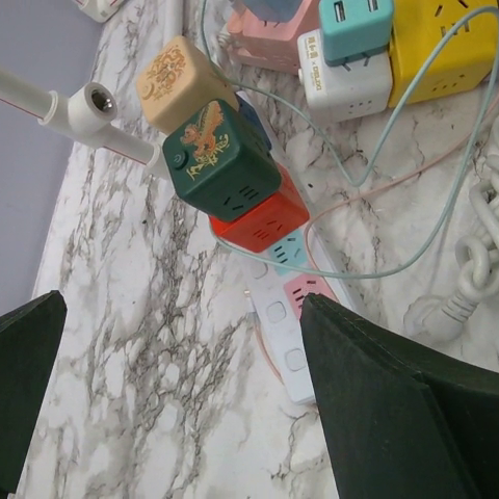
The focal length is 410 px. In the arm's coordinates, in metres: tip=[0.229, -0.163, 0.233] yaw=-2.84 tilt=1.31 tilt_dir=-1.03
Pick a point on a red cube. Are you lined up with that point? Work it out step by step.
Red cube: at (266, 224)
Going straight down, the gripper lands at: (389, 350)
Error right in the picture ≈ -0.055 m
Error up in the picture ≈ 0.096 m
Picture right, in the arm's axes = (cos(yaw), sin(yaw)) = (cos(-2.84), sin(-2.84)) = (-0.955, -0.297)
Picture up, in the arm's axes = (-sin(yaw), cos(yaw)) = (0.297, -0.955)
Move = error right × picture right + error up × picture up = -0.055 × (-0.955, -0.297) + 0.096 × (0.297, -0.955) = (0.081, -0.075) m
New position = tip + move = (0.229, -0.163) + (0.081, -0.075) = (0.310, -0.238) m
Distance to move = √(0.081² + (-0.075)²) = 0.110 m
Lined up (within 0.02 m)? 0.110 ≥ 0.02, so no
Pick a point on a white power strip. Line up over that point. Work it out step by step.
White power strip: at (287, 343)
Going straight down, the gripper lands at: (389, 350)
Error right in the picture ≈ -0.067 m
Error up in the picture ≈ 0.008 m
Picture right, in the arm's axes = (cos(yaw), sin(yaw)) = (cos(-2.84), sin(-2.84)) = (-0.955, -0.297)
Picture up, in the arm's axes = (-sin(yaw), cos(yaw)) = (0.297, -0.955)
Move = error right × picture right + error up × picture up = -0.067 × (-0.955, -0.297) + 0.008 × (0.297, -0.955) = (0.066, 0.012) m
New position = tip + move = (0.229, -0.163) + (0.066, 0.012) = (0.295, -0.151) m
Distance to move = √(0.066² + 0.012²) = 0.067 m
Lined up before moving (within 0.02 m)? 0.067 ≥ 0.02, so no
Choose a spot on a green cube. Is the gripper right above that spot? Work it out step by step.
Green cube: at (219, 166)
Going straight down, the gripper lands at: (389, 350)
Error right in the picture ≈ -0.036 m
Error up in the picture ≈ 0.103 m
Picture right, in the arm's axes = (cos(yaw), sin(yaw)) = (cos(-2.84), sin(-2.84)) = (-0.955, -0.297)
Picture up, in the arm's axes = (-sin(yaw), cos(yaw)) = (0.297, -0.955)
Move = error right × picture right + error up × picture up = -0.036 × (-0.955, -0.297) + 0.103 × (0.297, -0.955) = (0.065, -0.088) m
New position = tip + move = (0.229, -0.163) + (0.065, -0.088) = (0.294, -0.251) m
Distance to move = √(0.065² + (-0.088)²) = 0.109 m
Lined up (within 0.02 m)? 0.109 ≥ 0.02, so no
